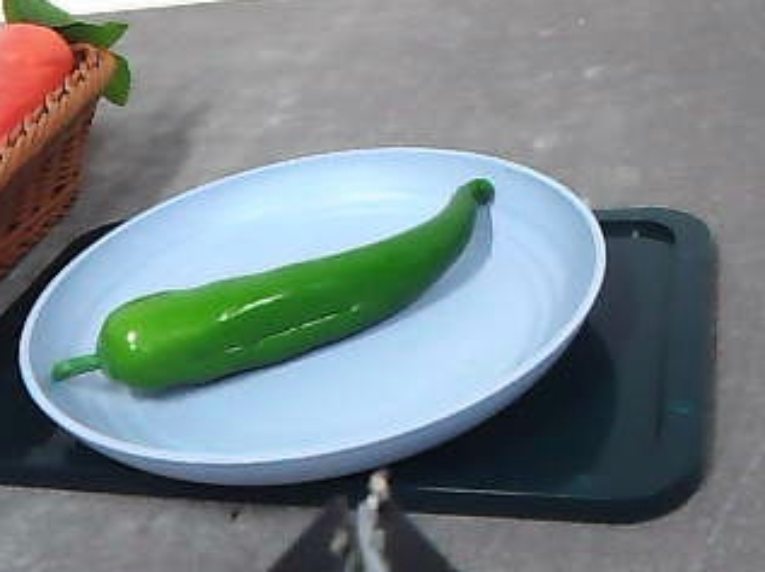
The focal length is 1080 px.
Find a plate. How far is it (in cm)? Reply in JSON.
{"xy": [401, 387], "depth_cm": 34.1}
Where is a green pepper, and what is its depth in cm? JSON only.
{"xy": [199, 334], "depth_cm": 34.2}
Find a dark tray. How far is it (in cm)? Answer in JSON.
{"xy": [606, 442], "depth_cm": 30.6}
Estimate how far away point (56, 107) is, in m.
0.455
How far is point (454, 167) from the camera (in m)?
0.418
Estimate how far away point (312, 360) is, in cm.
36.1
